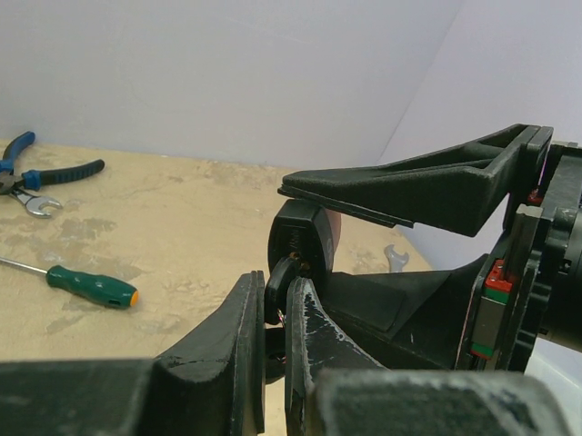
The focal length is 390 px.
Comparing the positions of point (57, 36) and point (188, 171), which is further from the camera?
point (188, 171)

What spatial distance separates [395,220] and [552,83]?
59.3 cm

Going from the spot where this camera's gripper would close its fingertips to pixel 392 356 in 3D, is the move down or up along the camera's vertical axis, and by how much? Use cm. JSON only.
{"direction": "down", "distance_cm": 3.0}

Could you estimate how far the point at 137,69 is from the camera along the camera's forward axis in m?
0.570

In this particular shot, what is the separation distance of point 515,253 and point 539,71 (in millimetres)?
606

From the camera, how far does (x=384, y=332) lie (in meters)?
0.156

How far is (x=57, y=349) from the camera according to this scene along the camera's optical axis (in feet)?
1.135

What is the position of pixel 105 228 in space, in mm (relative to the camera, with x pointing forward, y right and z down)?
(482, -226, 13)

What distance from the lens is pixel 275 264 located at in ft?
0.514

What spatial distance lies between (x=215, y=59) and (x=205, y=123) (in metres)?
0.108

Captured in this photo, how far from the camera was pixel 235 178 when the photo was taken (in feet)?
2.264

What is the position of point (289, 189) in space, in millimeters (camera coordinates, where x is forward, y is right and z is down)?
(159, 0, -12)

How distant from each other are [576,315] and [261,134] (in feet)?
2.099

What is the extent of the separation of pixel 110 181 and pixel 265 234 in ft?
0.766

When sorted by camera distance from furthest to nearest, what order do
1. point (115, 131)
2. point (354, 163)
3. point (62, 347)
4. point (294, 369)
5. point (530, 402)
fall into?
point (354, 163) → point (115, 131) → point (62, 347) → point (294, 369) → point (530, 402)

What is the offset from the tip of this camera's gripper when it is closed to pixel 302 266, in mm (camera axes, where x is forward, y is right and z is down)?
(6, 8, -6)

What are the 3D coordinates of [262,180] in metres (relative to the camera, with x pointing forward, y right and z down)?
(0.720, -0.052, -0.069)

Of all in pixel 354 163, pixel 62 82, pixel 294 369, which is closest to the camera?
pixel 294 369

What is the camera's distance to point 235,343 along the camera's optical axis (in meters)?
0.082

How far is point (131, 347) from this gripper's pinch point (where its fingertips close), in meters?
0.285

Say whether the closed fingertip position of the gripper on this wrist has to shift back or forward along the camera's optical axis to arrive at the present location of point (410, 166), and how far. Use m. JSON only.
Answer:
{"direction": "forward", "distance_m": 0.019}

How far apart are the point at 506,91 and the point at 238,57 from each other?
440 mm

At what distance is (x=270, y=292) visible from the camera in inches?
5.23

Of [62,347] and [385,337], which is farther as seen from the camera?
[62,347]

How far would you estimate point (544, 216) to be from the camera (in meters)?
0.114

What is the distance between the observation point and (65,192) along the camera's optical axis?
50.7cm

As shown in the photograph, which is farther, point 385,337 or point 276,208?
point 276,208
